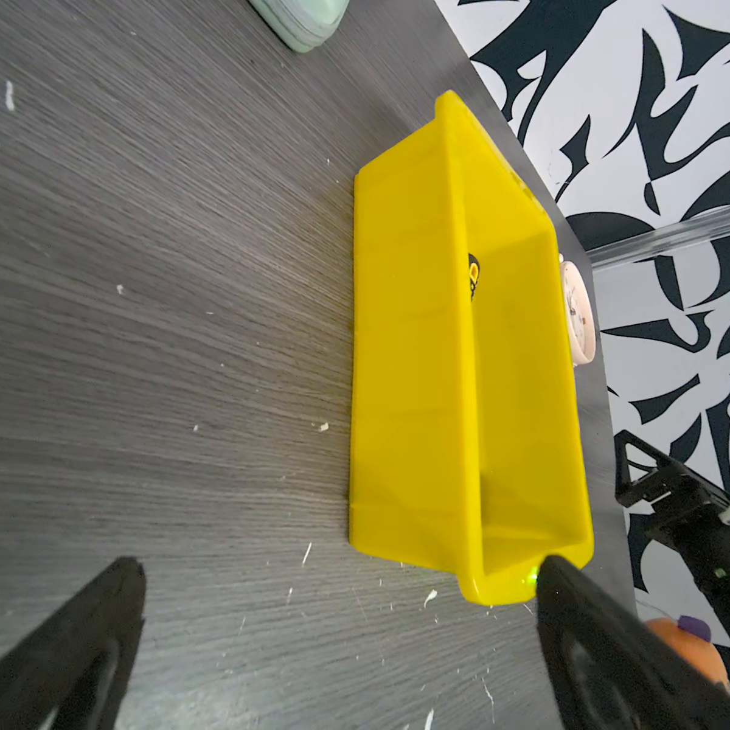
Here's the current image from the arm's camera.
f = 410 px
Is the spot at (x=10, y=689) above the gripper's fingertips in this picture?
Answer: No.
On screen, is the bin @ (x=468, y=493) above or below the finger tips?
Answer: Above.
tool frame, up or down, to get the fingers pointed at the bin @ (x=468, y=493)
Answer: Down.
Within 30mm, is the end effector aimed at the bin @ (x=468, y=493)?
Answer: No.
